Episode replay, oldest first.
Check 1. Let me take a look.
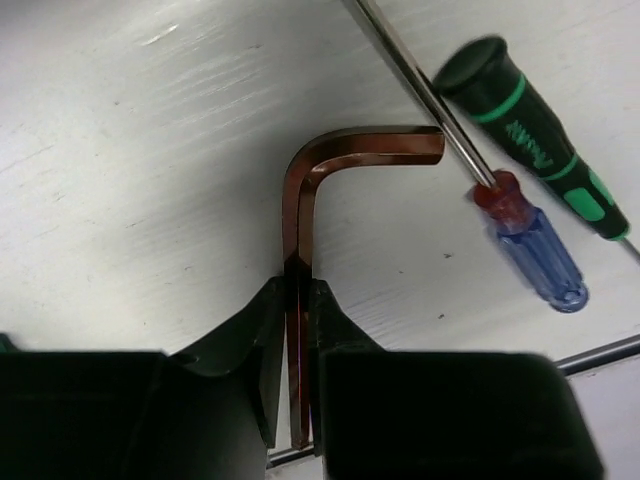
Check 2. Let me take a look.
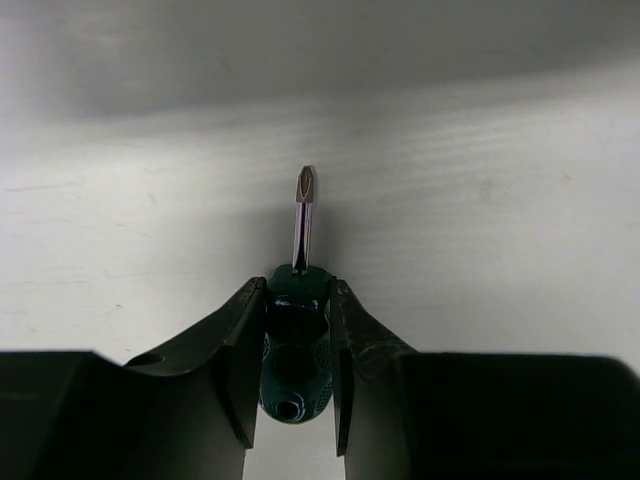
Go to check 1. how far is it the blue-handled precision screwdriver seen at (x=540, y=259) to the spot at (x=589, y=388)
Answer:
133 millimeters
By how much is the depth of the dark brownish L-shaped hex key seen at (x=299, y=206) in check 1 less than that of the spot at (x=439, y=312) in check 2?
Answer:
31 millimeters
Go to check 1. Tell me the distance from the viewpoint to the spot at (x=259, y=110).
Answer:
113 millimeters
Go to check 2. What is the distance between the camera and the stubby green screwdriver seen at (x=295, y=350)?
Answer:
133 millimeters
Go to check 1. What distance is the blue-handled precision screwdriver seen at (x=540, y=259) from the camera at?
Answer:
143 millimeters
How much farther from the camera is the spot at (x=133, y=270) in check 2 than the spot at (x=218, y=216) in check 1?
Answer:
33 millimeters
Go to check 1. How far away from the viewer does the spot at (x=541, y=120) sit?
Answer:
112 millimeters
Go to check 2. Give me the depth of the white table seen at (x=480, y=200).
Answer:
138 millimeters
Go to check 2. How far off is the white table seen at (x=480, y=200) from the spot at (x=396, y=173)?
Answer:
32 millimeters
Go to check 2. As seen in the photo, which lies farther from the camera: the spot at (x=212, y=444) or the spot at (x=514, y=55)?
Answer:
The spot at (x=514, y=55)
